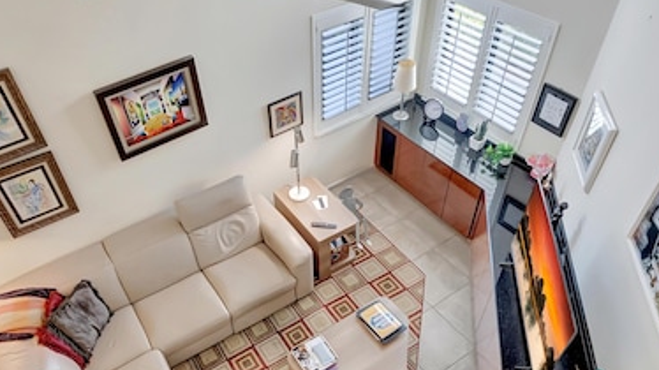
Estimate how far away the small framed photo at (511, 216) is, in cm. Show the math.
Edge pixels: (516, 199), (503, 227)
Physical span ≈ 27.7 cm
Span in pixels = √((516 - 503)² + (227 - 199)²) = 31 px
Focal length ≈ 500 px
Depth = focal length · physical span / span in pixels = 500 · 27.7 / 31 = 446.8 cm
